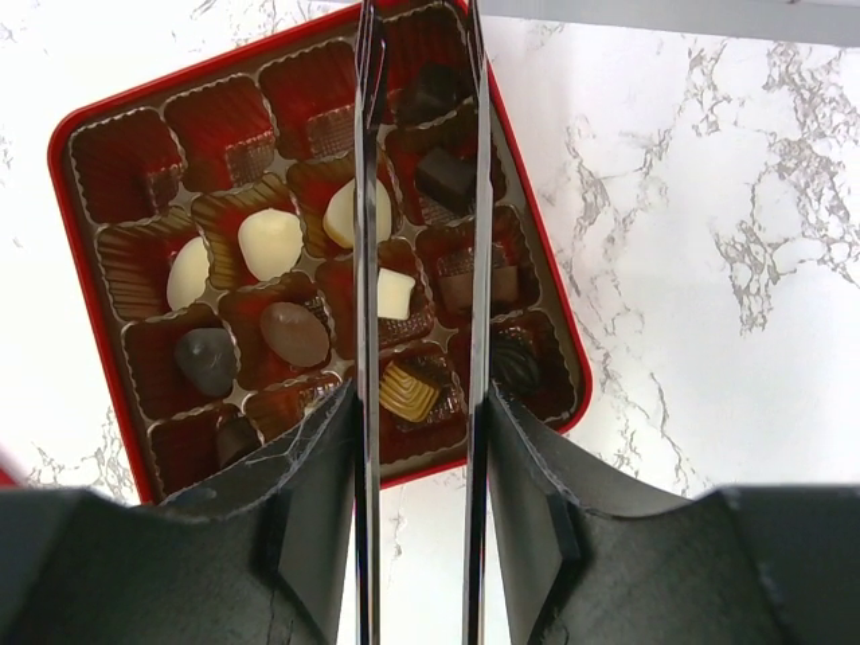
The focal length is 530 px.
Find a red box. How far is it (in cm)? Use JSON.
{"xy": [168, 161], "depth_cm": 25.0}
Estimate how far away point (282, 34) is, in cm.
20.8
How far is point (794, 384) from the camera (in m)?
0.241
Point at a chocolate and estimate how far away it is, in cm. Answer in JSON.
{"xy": [293, 332], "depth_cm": 23.9}
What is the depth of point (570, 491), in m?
0.076
